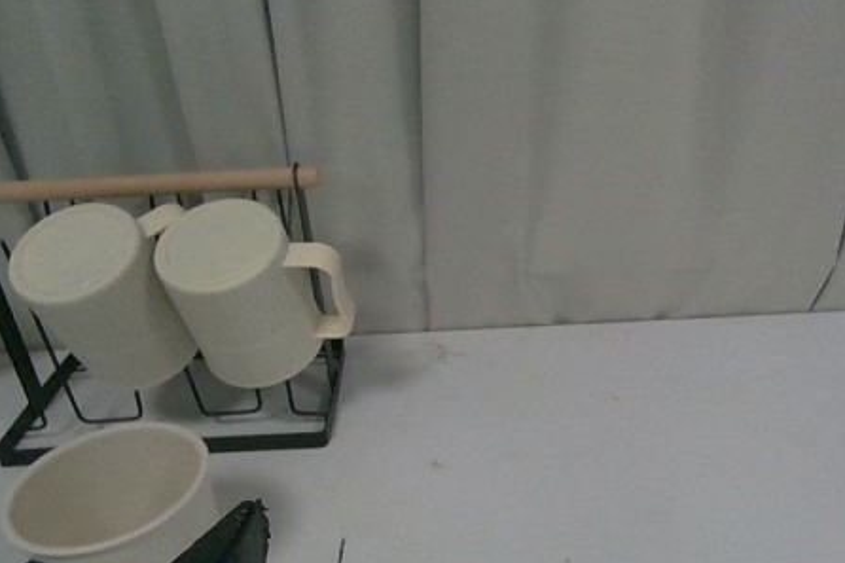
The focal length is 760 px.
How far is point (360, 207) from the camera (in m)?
0.561
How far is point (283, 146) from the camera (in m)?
0.529
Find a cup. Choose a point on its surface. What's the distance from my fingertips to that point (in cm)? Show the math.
Where the fingertips would meet: at (543, 504), depth ≈ 10.0 cm
Cup: at (228, 264), depth ≈ 42.2 cm
Forward = object depth - fingertip depth = 42.2 - 10.0 = 32.2 cm
Right of the fingertips ≈ -15.1 cm
Down from the fingertips ≈ -6.2 cm
Straight-line distance = √(forward² + right² + down²) = √(32.2² + (-15.1)² + (-6.2)²) = 36.1 cm
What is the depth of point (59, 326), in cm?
43.7
